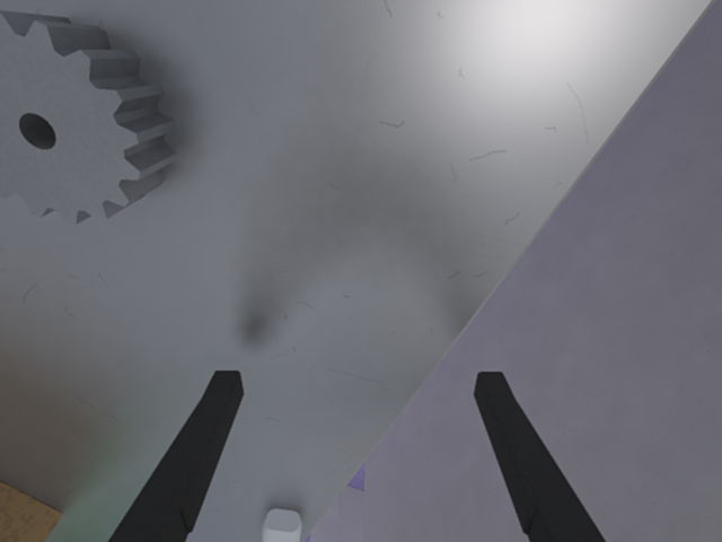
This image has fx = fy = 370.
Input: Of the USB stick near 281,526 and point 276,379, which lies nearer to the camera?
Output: point 276,379
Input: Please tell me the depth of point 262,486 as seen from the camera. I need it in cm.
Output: 15.9
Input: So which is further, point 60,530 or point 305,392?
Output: point 60,530
